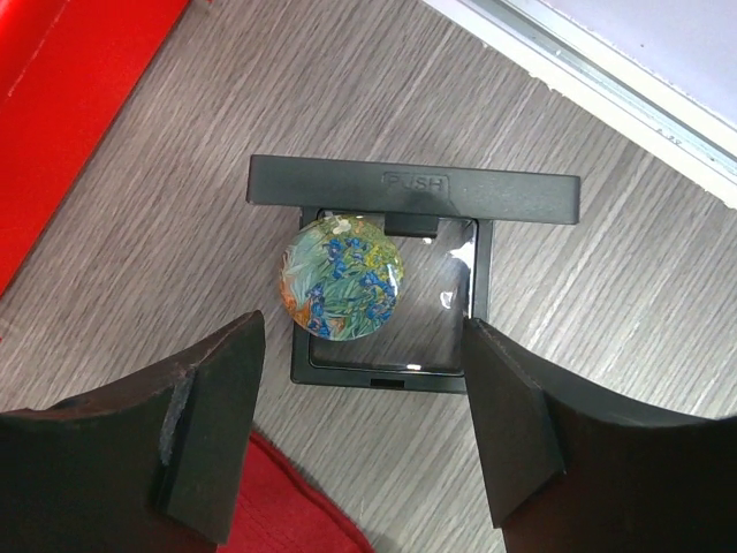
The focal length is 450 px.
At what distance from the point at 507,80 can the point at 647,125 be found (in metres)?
0.06

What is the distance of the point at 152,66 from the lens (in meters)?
0.17

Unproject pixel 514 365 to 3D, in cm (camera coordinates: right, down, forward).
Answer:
(3.2, 2.0, 10.0)

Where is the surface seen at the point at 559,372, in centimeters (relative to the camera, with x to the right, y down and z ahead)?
(4.1, 2.1, 9.7)

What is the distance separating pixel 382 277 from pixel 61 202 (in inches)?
4.96

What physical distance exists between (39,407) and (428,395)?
0.492 ft

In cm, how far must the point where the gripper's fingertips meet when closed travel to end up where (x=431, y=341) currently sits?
3.4

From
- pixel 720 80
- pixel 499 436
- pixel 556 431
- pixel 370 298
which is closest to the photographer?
pixel 556 431

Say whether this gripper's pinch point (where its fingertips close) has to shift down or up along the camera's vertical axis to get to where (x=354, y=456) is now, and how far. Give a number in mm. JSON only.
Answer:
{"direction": "down", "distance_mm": 51}

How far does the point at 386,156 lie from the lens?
170mm

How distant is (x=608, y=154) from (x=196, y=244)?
0.16 m

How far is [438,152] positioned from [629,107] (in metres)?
0.09

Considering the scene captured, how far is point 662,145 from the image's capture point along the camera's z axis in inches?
6.77

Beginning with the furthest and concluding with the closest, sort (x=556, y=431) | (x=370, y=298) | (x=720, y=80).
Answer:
1. (x=720, y=80)
2. (x=370, y=298)
3. (x=556, y=431)

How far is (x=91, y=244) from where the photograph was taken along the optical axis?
0.561 ft

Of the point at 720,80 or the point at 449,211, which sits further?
the point at 720,80

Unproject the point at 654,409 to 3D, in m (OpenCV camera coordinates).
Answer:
(0.048, 0.023, 0.076)

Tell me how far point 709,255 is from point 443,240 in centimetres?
10.2

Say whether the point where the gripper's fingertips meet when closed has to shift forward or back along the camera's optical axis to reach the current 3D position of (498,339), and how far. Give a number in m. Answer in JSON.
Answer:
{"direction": "back", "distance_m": 0.028}

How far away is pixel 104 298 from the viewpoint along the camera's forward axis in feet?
0.56

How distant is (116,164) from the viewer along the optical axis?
0.558 ft

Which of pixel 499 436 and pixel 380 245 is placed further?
pixel 380 245

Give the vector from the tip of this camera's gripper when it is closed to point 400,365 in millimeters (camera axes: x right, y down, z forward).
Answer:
(14, 16, 20)

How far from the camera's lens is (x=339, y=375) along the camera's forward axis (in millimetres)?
163

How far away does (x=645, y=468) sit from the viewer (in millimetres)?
52

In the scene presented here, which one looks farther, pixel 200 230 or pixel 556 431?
pixel 200 230

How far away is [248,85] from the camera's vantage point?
0.17m
